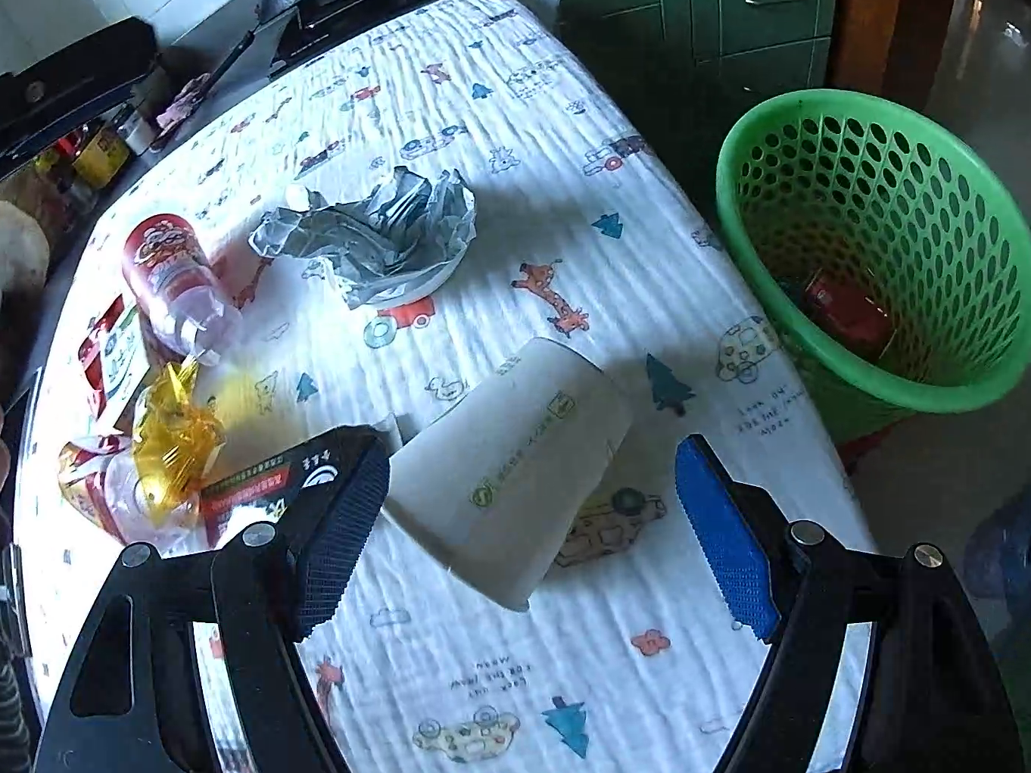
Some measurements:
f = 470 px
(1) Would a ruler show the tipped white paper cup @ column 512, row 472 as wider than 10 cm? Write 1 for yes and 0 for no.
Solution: 0
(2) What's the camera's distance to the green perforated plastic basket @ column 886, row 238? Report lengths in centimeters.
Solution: about 35.7 cm
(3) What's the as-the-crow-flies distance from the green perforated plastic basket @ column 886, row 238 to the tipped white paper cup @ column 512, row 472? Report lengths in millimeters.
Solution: about 440 mm
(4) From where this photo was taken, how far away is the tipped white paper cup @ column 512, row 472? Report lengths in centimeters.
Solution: about 14.2 cm
